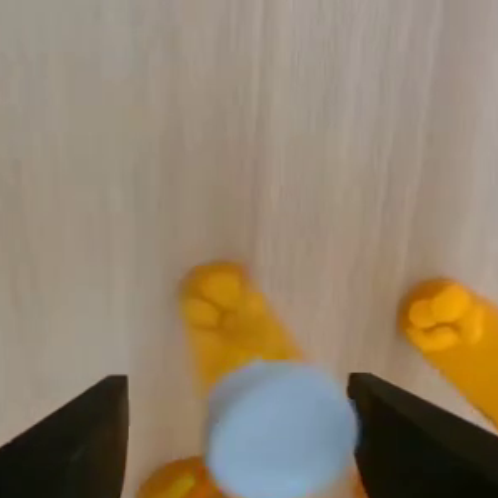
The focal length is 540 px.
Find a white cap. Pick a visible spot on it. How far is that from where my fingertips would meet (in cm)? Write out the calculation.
Where the fingertips would meet: at (237, 393), depth ≈ 10.9 cm
White cap: at (279, 440), depth ≈ 8.8 cm
Forward = object depth − fingertip depth = 8.8 − 10.9 = -2.1 cm
Right of the fingertips ≈ 0.5 cm
Down from the fingertips ≈ 0.4 cm
Straight-line distance = √(forward² + right² + down²) = √((-2.1)² + 0.5² + 0.4²) = 2.2 cm
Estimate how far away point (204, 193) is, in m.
0.133
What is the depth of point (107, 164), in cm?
12.8
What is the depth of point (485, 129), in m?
0.136
